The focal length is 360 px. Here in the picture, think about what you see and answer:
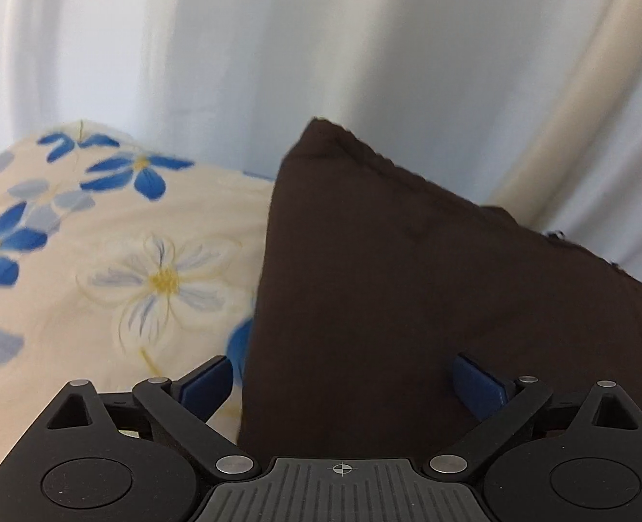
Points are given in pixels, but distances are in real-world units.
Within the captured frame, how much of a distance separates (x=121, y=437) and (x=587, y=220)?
0.530 metres

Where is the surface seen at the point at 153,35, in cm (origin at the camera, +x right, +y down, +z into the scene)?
(-17.9, -23.6, 29.5)

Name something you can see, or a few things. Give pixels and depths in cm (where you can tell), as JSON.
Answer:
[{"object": "white curtain", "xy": [340, 49], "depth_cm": 31.2}, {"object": "flowered bed sheet", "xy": [98, 267], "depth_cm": 20.2}, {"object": "dark brown garment", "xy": [413, 291]}]

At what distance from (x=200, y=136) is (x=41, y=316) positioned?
0.277m

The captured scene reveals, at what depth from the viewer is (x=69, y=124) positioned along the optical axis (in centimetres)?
33.7

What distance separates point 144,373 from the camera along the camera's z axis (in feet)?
0.526

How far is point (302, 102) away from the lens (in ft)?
1.161

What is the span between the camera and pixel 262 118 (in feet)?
1.207

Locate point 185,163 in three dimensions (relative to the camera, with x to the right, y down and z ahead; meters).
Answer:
(-0.131, -0.094, 0.322)

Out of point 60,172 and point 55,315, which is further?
point 60,172

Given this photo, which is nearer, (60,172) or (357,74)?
(60,172)

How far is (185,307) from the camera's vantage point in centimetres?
19.9

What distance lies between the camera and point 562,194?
1.248 feet

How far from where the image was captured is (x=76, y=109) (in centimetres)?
33.9

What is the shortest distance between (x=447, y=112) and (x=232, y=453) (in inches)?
15.12

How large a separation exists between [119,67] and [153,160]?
0.137 m

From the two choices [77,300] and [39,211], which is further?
[39,211]

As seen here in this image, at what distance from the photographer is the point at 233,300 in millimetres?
212
